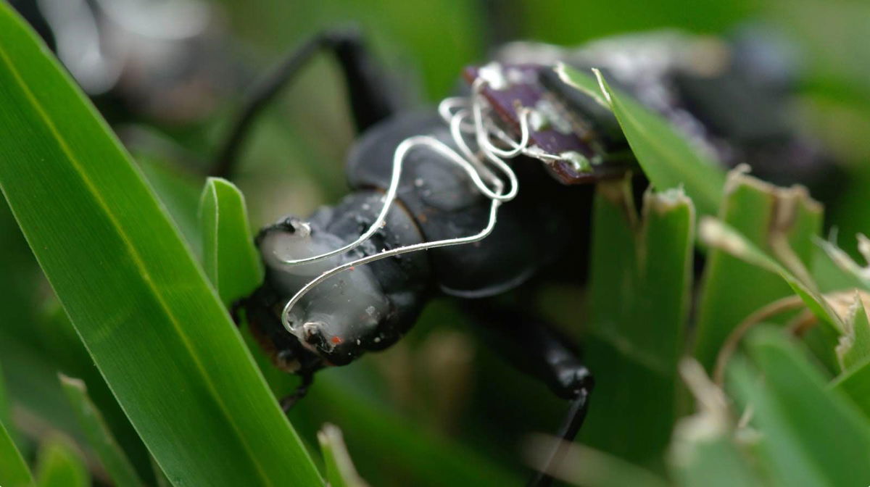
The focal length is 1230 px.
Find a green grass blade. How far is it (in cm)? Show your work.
Location: (636, 318)
Edge pixels: (628, 459), (649, 193)
Apparent size = √((649 − 628)² + (459 − 193)²) = 267 px
True size ≈ 1.4 cm
Distance from the camera = focal length × true size ÷ apparent size = 1230 × 1.4 ÷ 267 = 6.4 cm
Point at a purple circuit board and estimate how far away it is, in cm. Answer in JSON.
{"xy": [548, 122], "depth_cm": 6.5}
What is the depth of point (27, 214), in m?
0.054
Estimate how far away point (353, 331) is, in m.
0.058
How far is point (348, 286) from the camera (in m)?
0.058
